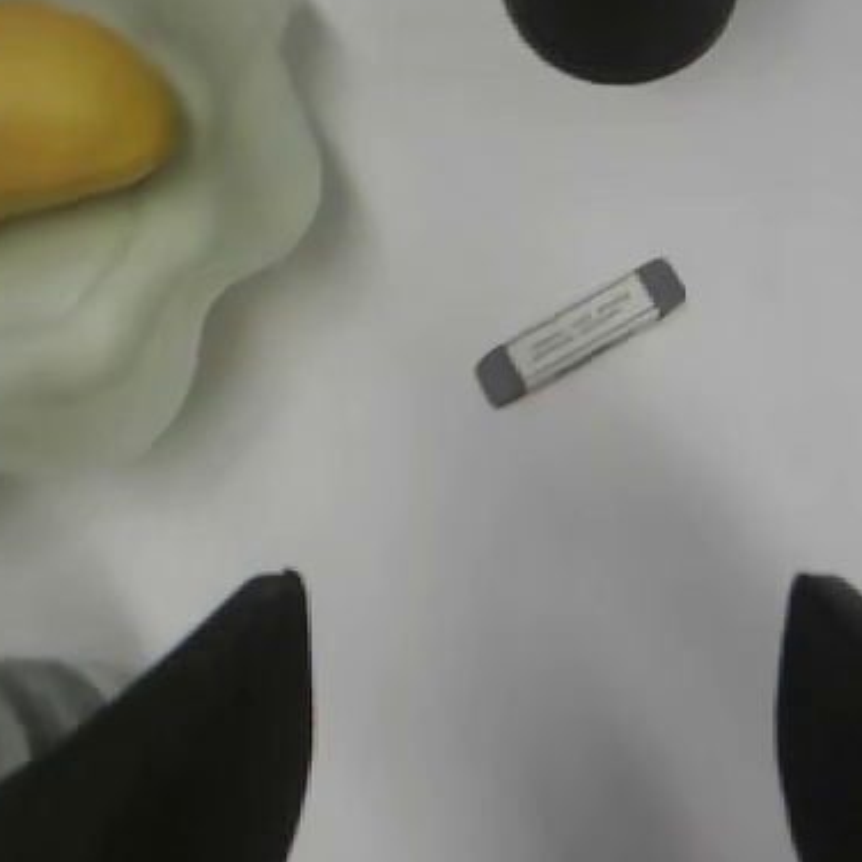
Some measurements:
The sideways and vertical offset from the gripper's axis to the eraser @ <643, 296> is 3.2 cm to the right and 2.8 cm down.
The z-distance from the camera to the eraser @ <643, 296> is 33.3 cm.
